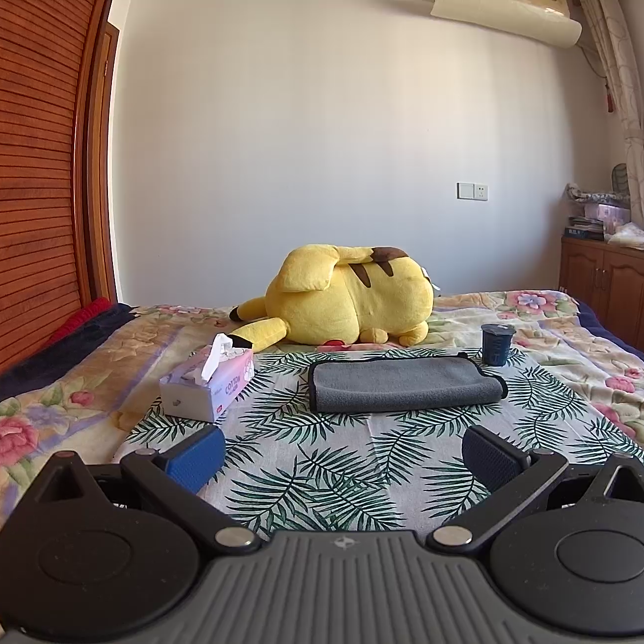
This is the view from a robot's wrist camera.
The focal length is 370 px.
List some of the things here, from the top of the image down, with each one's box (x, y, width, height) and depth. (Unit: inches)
- white wall socket: [474, 184, 14, 17], 66.4 in
- pink tissue box: [585, 204, 46, 31], 56.5 in
- wooden cabinet: [560, 244, 44, 63], 63.9 in
- yellow plush toy: [230, 245, 203, 107], 30.2 in
- red cloth: [44, 297, 67, 50], 32.0 in
- dark blue cup: [481, 323, 34, 44], 24.7 in
- pink tissue box: [159, 346, 95, 76], 18.0 in
- gray towel: [310, 355, 198, 58], 21.5 in

